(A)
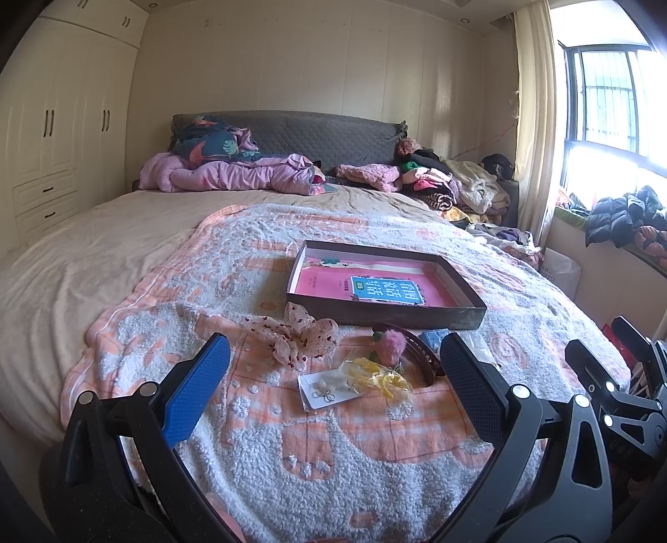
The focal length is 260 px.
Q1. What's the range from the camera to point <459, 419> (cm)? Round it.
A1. 21 centimeters.

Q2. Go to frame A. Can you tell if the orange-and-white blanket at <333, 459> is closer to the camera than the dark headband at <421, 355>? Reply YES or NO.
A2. YES.

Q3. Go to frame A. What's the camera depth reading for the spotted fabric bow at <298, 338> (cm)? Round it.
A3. 27 centimeters.

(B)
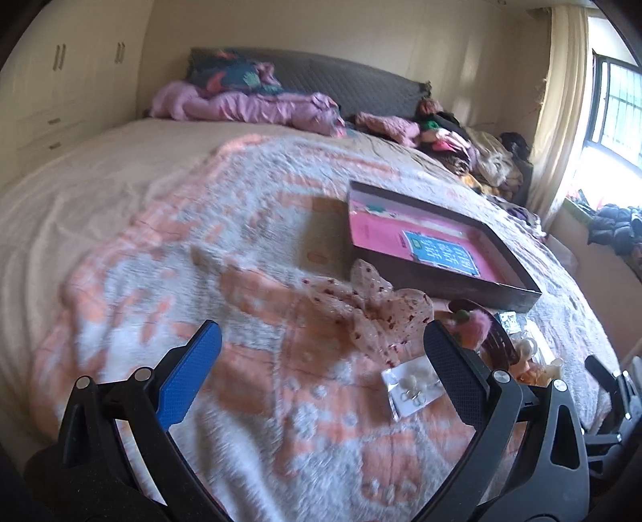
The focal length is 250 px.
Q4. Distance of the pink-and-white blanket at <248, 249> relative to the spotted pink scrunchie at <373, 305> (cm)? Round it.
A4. 15 centimeters.

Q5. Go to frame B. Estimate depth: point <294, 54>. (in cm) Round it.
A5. 157 centimeters.

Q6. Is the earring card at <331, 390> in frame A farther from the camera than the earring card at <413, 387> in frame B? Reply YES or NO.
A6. YES.

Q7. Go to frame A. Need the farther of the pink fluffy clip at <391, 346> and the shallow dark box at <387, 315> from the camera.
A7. The shallow dark box.

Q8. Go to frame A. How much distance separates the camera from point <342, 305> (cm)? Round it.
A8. 33 centimeters.

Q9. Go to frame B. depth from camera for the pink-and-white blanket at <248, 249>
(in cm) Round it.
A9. 26 centimeters.

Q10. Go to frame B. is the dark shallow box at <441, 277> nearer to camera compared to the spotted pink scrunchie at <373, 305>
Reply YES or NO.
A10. NO.

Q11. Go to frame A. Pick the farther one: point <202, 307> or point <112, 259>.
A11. Point <112, 259>.

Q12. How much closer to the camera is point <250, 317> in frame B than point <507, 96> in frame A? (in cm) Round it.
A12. 135 centimeters.

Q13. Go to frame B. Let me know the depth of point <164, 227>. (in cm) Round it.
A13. 26 centimeters.

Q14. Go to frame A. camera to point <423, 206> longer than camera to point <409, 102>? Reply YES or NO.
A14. NO.

